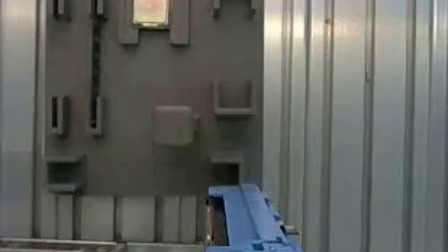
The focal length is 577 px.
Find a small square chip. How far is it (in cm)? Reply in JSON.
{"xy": [151, 6], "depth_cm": 53.5}
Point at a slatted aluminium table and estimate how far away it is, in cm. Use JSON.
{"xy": [424, 49], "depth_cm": 55.3}
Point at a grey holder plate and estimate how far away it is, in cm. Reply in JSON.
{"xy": [135, 70], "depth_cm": 54.8}
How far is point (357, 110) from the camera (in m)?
0.554
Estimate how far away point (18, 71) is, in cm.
55.7
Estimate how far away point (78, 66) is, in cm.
54.8
